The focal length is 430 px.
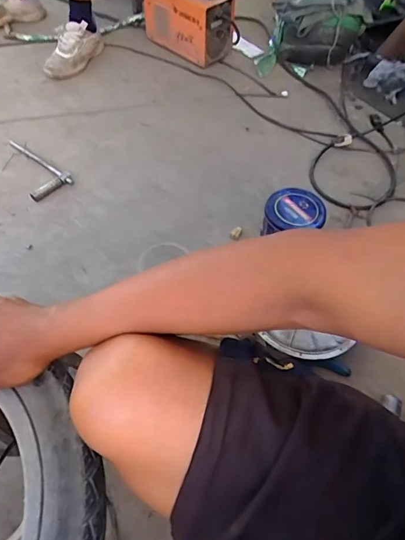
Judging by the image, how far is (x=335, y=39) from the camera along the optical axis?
966 millimetres

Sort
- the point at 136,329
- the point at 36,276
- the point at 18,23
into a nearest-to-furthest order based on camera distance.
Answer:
the point at 136,329 < the point at 36,276 < the point at 18,23

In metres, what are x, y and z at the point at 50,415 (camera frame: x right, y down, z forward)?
(-0.143, 0.137, 0.406)

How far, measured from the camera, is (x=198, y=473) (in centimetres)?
34.2

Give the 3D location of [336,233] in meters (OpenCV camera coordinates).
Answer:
(0.098, -0.027, 0.315)

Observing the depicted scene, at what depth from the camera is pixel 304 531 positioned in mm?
352

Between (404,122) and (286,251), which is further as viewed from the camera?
(404,122)

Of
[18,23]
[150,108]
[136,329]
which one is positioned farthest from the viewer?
[18,23]

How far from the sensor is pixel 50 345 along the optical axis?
401mm

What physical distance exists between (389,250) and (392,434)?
214 mm

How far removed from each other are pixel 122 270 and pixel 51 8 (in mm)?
931

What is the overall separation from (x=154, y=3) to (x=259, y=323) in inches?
42.58

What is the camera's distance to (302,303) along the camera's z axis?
0.326m

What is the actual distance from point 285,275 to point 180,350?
0.119 metres

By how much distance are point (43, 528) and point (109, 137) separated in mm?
877

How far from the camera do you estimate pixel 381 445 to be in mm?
383

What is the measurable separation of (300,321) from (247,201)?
0.674m

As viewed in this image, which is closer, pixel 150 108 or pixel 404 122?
pixel 404 122

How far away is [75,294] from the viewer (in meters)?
0.847

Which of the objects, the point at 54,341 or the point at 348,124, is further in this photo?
the point at 348,124

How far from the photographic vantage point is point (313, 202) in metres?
0.842

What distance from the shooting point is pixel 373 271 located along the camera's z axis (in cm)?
27.3

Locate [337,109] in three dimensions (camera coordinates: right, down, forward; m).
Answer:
(0.325, -0.386, 1.020)
